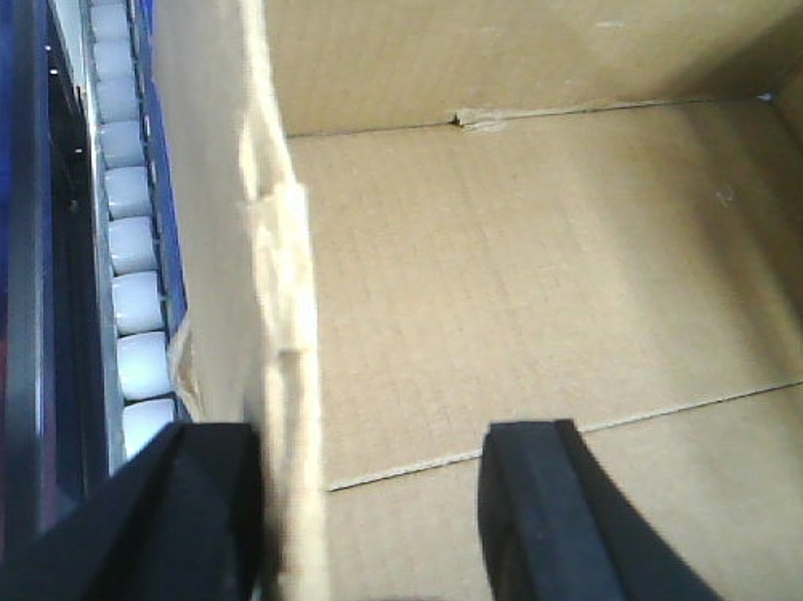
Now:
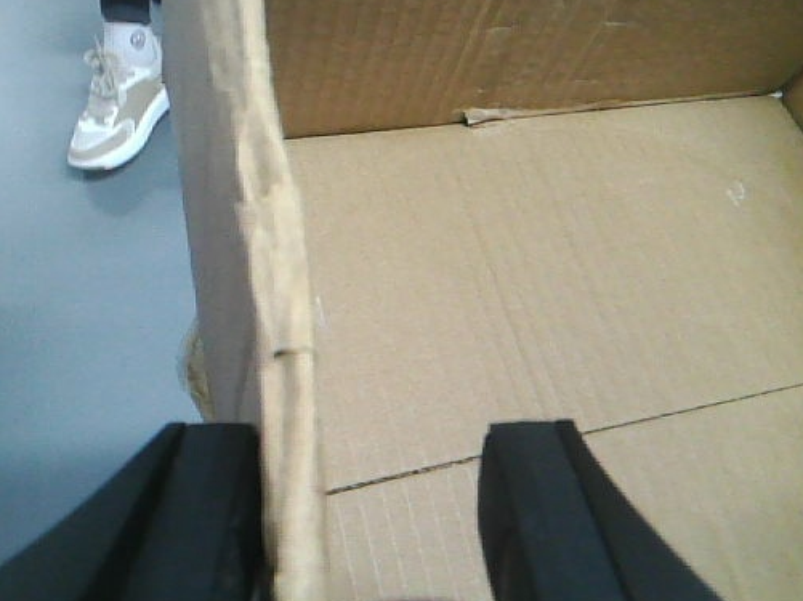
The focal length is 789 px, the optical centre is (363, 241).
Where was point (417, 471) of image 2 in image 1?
[408, 470]
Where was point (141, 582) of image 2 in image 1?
on the gripper
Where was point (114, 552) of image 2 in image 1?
on the gripper
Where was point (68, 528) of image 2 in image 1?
on the gripper
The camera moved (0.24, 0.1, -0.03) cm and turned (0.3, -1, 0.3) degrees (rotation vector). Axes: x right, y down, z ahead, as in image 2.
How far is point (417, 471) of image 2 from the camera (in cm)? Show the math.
In image 1: (408, 470)
Lens distortion: small
Without the rotation = (408, 470) rotated by (-0.3, 1, -0.3) degrees = (423, 474)
Disparity in x = 423 - 417 = 6 px, too small to triangulate
Estimated depth ≈ 28.8 cm
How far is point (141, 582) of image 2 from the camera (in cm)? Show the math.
In image 1: it moves with the camera, so can't triangulate
Estimated depth ≈ 7.9 cm
